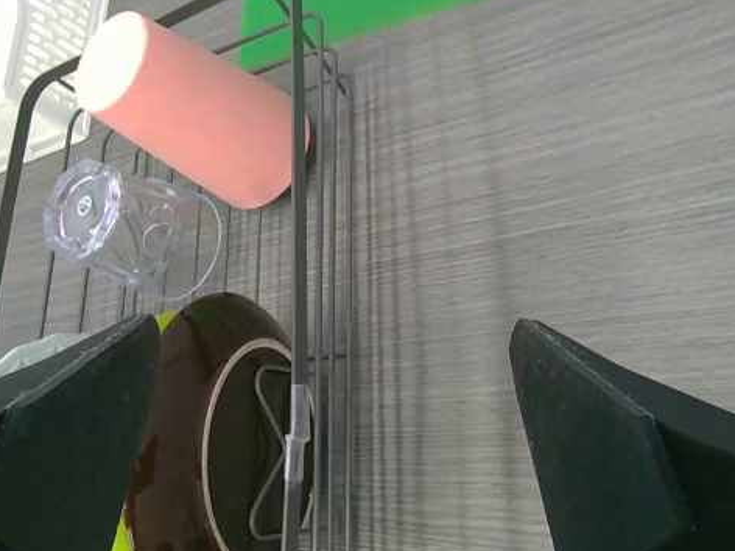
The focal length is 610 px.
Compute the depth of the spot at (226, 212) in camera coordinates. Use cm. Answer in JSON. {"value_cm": 46.0}
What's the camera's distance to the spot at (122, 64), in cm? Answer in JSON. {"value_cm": 31.2}
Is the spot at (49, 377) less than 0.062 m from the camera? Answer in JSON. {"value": false}
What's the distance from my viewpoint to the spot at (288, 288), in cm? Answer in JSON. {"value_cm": 41.4}
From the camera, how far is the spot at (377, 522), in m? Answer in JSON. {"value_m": 0.342}
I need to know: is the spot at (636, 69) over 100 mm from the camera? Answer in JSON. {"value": true}
